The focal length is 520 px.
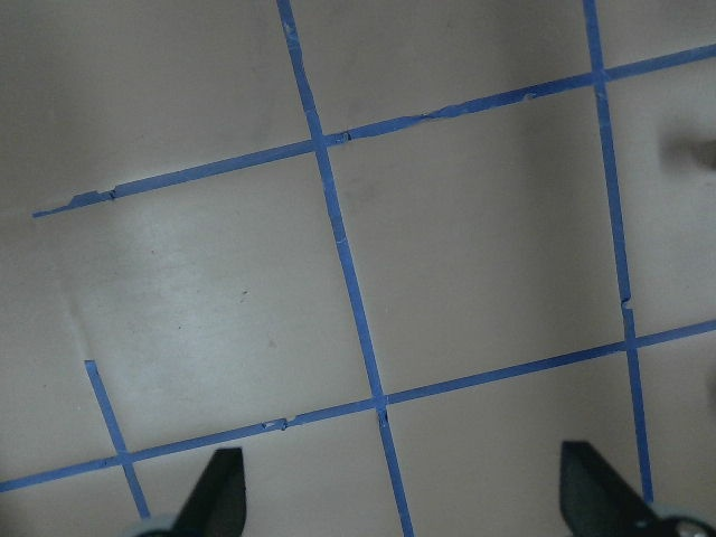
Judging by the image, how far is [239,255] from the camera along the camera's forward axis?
0.453 meters

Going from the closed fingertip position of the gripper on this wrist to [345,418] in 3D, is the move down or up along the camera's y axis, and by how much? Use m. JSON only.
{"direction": "down", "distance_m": 0.085}

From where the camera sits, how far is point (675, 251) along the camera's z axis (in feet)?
1.524

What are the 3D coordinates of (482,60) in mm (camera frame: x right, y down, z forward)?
(99, -169, 423)

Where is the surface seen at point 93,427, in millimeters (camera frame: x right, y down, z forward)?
(-250, 149, 486)

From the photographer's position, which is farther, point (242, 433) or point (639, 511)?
point (242, 433)

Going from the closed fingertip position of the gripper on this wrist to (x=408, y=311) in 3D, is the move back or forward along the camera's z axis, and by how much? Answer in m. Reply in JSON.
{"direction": "forward", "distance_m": 0.310}

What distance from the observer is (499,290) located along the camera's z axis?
18.42 inches

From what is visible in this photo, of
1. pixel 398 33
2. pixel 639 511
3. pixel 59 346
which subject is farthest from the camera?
pixel 59 346

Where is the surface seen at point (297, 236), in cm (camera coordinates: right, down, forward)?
(-5.5, -2.8, 45.1)

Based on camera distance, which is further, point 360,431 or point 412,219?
point 360,431

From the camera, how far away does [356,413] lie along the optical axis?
1.611 feet

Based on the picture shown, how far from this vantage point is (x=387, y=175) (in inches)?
17.39

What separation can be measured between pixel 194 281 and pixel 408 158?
21.5 cm

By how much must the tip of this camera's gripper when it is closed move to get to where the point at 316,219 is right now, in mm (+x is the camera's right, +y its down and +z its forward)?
(-50, -100, 288)

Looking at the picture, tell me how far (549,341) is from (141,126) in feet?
1.322

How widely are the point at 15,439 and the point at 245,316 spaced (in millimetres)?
252

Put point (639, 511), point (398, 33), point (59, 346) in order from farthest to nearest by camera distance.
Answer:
point (59, 346)
point (398, 33)
point (639, 511)

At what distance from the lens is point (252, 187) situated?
1.446ft

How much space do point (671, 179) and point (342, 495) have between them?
41.9 centimetres

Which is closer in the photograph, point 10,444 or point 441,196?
point 441,196

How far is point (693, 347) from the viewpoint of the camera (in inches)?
19.17

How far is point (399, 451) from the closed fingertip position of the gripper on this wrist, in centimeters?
36.2

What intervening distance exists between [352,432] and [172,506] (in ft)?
0.631

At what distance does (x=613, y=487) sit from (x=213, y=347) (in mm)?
403

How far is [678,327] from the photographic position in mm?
481

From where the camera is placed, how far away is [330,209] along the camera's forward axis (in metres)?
0.447
